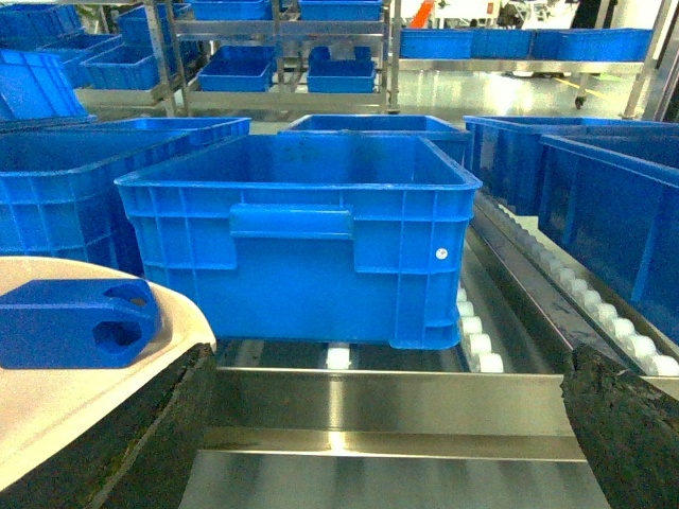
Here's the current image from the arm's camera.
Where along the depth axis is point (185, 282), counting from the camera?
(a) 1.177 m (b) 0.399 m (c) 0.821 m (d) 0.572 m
(b)
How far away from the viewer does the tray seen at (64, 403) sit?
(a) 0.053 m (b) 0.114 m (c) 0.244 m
(c)
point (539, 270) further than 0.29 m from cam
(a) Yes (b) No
(a)
